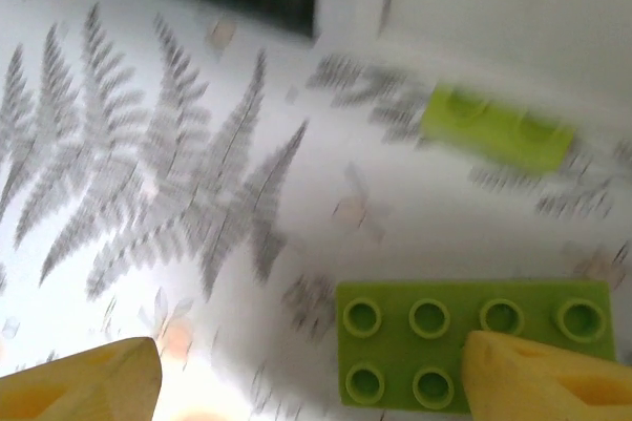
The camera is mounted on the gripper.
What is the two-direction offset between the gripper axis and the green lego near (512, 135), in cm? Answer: Right by 4.5cm, up by 4.6cm
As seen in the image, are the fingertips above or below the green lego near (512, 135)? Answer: Below
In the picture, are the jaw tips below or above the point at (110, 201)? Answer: Below
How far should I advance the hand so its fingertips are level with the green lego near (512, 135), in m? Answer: 0.018m
